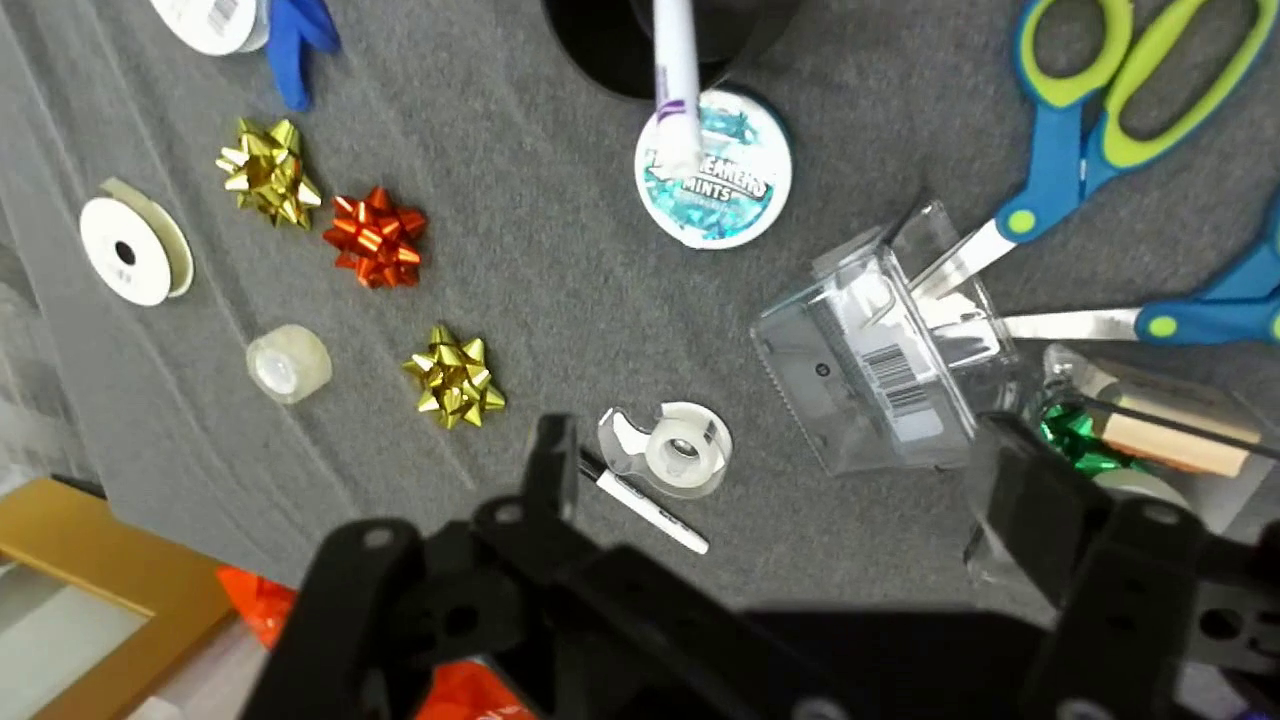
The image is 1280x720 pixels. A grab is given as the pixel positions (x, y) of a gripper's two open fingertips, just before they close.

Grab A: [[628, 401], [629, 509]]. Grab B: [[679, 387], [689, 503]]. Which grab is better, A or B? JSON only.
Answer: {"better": "B", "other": "misses"}

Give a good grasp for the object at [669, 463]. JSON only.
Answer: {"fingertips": [[641, 419], [731, 477]]}

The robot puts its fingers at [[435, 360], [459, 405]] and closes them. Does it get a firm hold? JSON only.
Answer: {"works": false, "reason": "too_narrow"}

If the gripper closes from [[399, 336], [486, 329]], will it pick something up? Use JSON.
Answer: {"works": false, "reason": "slips"}

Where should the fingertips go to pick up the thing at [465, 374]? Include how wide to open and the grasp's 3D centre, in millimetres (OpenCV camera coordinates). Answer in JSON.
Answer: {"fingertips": [[409, 326], [477, 439]], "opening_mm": 88, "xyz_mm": [-132, 13, 491]}

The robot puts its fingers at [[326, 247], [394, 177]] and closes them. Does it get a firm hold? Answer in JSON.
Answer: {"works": true}

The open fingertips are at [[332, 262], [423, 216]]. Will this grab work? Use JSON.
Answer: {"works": true}

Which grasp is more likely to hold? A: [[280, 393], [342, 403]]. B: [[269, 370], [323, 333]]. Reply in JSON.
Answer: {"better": "B", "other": "slips"}

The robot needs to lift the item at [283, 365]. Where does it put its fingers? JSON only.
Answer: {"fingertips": [[257, 316], [335, 406]]}

